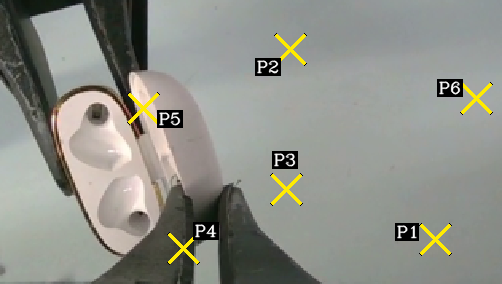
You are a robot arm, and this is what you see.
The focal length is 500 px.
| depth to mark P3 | 47.3 centimeters |
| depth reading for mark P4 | 9.5 centimeters |
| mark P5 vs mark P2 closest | mark P5 |
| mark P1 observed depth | 44.4 centimeters |
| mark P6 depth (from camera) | 50.8 centimeters |
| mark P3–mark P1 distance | 13.6 centimeters |
